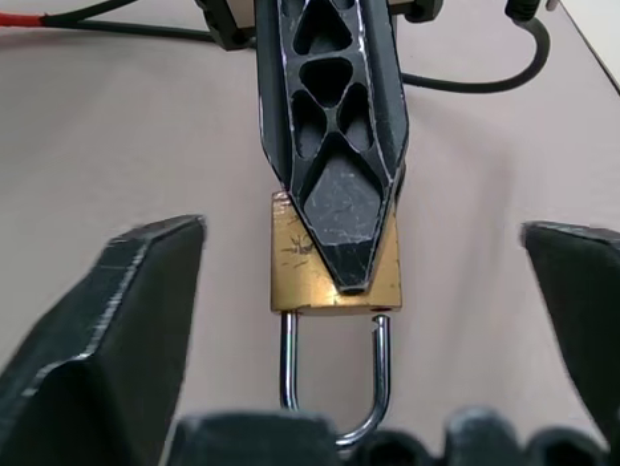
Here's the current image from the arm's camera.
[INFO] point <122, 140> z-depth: 0.25 metres.
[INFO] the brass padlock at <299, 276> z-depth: 0.10 metres.
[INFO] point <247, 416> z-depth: 0.05 metres.
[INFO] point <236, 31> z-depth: 0.13 metres.
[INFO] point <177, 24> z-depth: 0.30 metres.
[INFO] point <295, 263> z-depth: 0.10 metres.
